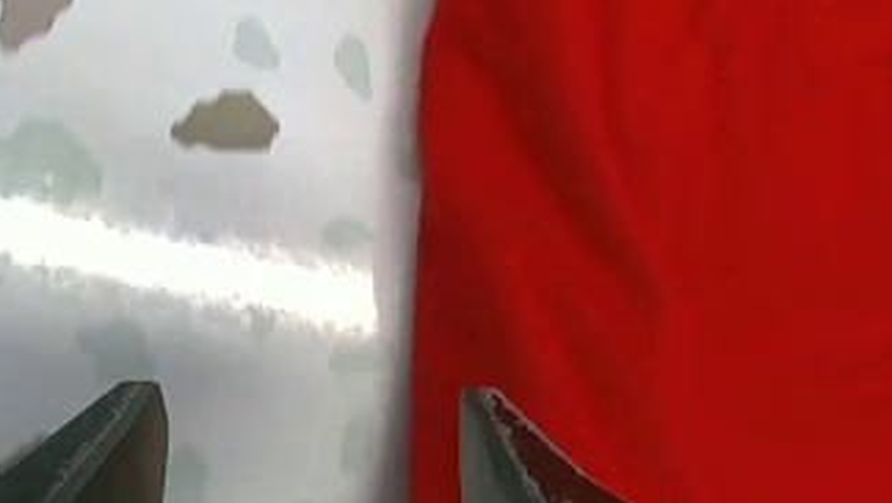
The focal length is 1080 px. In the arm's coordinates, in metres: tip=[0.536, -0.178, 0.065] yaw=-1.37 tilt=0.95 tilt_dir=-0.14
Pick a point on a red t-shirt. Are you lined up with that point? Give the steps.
Red t-shirt: pixel (766, 111)
Spot straight below the gripper: (202, 373)
Offset right in the image ≈ 0.131 m
Offset up in the image ≈ 0.055 m
Image right, in the arm's axes = (cos(yaw), sin(yaw)) = (cos(-1.37), sin(-1.37)) = (0.199, -0.980)
Image up, in the arm's axes = (-sin(yaw), cos(yaw)) = (0.980, 0.199)
Move = offset right × image right + offset up × image up = 0.131 × (0.199, -0.980) + 0.055 × (0.980, 0.199) = (0.080, -0.117) m
New position = tip + move = (0.536, -0.178) + (0.080, -0.117) = (0.616, -0.295) m
Length of the move = √(0.080² + (-0.117)²) = 0.142 m
Lined up (within 0.02 m)? 0.142 ≥ 0.02, so no
